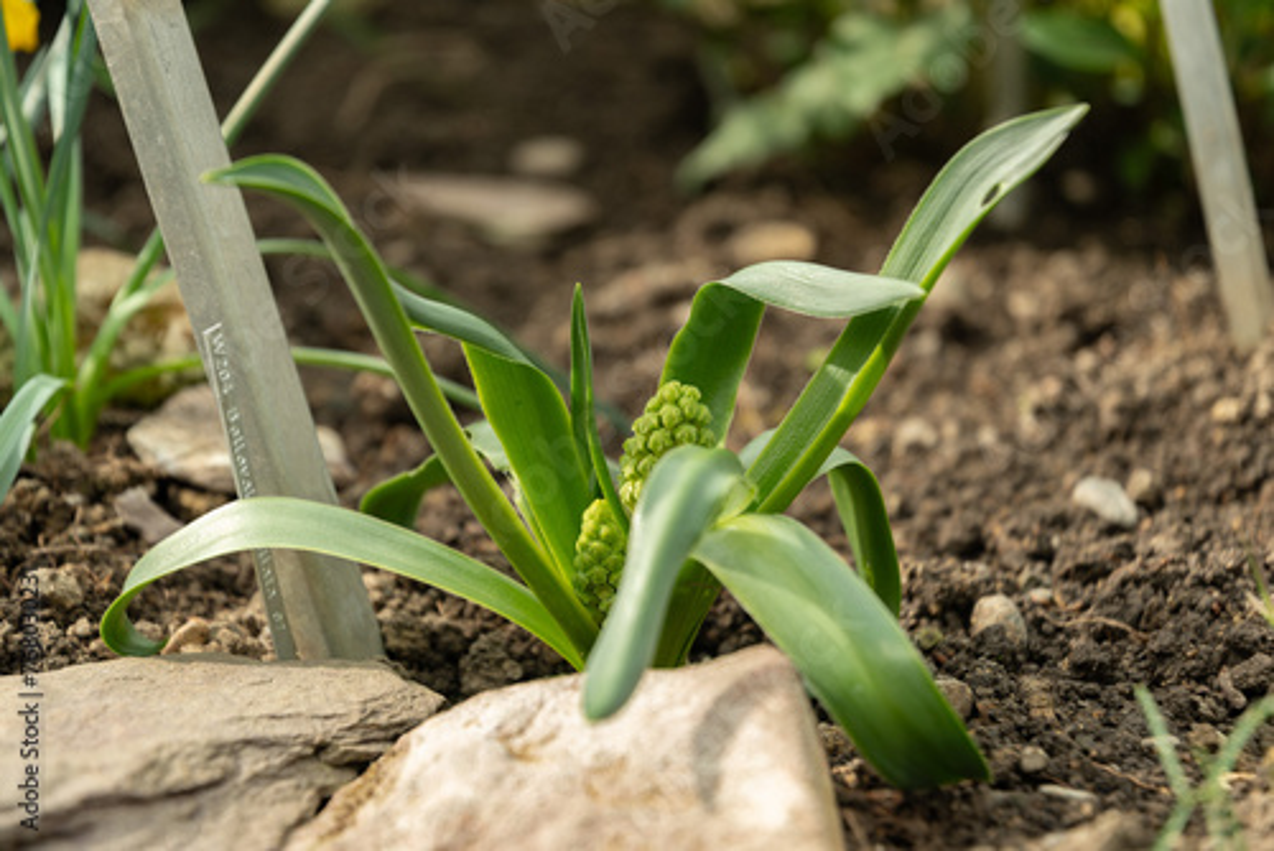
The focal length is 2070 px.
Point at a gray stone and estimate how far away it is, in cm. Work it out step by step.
Pixel: (207, 444)
Edges: (128, 431), (352, 467)
Size in the image = √((352 − 128)² + (467 − 431)²) = 227 px
True size ≈ 7.3 cm
Distance from the camera = focal length × true size / size in the image = 2070 × 7.3 / 227 = 66.6 cm
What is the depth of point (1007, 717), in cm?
52.2
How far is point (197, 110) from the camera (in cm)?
51.1
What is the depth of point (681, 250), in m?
0.904
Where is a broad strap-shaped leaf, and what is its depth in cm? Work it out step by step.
Pixel: (426, 386)
Edges: (279, 156), (594, 635)
Size in the image = √((594 − 279)² + (635 − 156)²) = 573 px
True size ≈ 13.0 cm
Distance from the camera = focal length × true size / size in the image = 2070 × 13.0 / 573 = 47.0 cm
